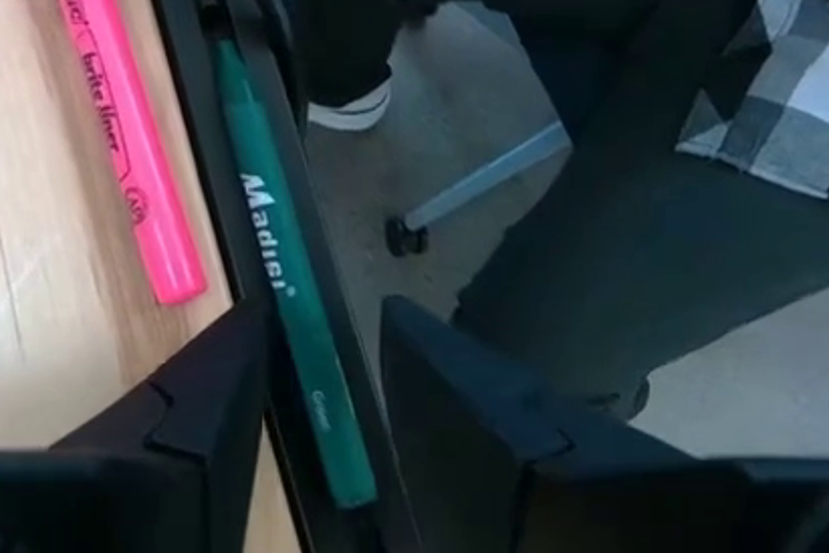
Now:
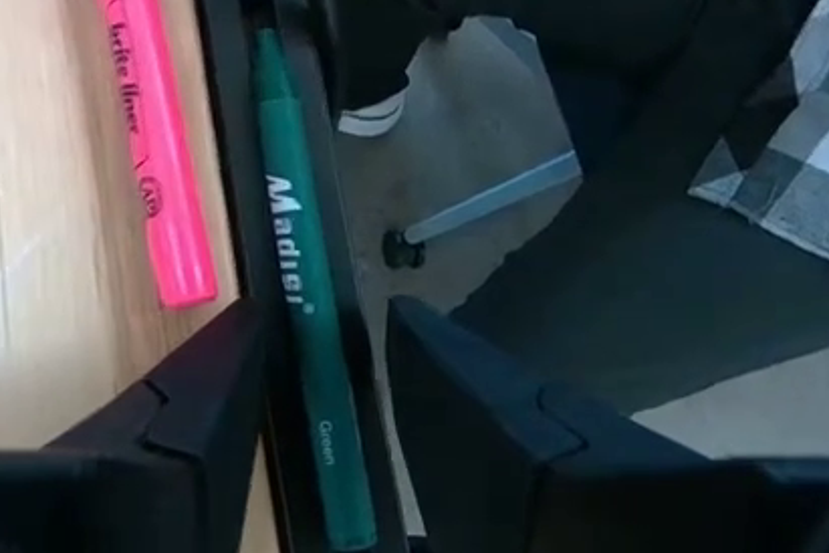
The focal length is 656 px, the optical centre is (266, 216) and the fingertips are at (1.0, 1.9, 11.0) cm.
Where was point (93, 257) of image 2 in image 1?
[92, 268]
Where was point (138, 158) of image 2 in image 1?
[121, 172]
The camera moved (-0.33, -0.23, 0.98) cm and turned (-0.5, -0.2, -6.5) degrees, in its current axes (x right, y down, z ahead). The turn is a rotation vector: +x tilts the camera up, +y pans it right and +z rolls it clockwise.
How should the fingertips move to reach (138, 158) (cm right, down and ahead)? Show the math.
Match in image 1: (121, 172)
Lens distortion: small, but the point shifts too little to triangulate reliably
Depth by eye ≈ 9.7 cm
Right of the camera = (x − centre x) × depth ÷ focal length = (138 − 266) × 9.7 ÷ 656 = -1.9 cm
Down from the camera = (y − centre y) × depth ÷ focal length = (158 − 216) × 9.7 ÷ 656 = -0.9 cm
From the fingertips = (right, down, depth) − fingertips = (-1.9, -0.9, 9.7) − (1.0, 1.9, 11.0) = (-2.9, -2.8, -1.3) cm
Between the fingers? no
